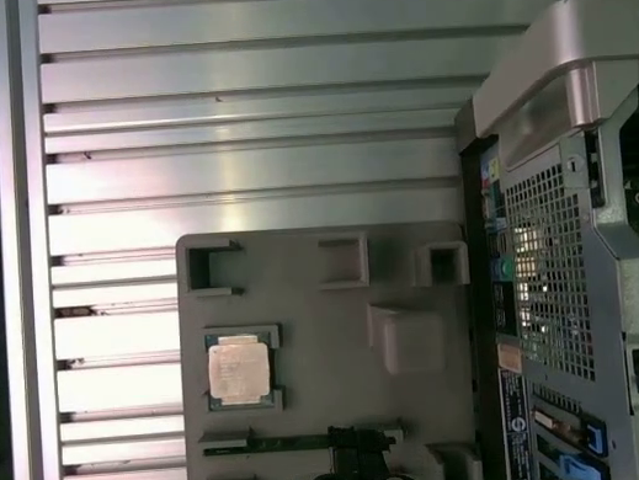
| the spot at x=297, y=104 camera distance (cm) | 38.6 |
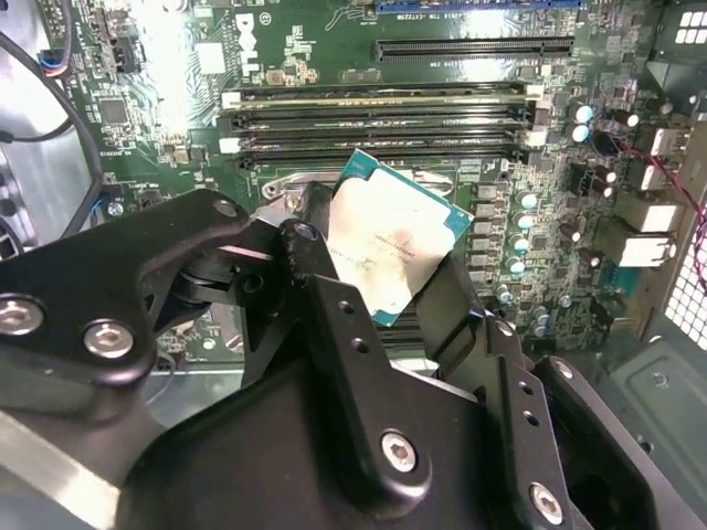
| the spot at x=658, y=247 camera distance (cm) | 22.5 |
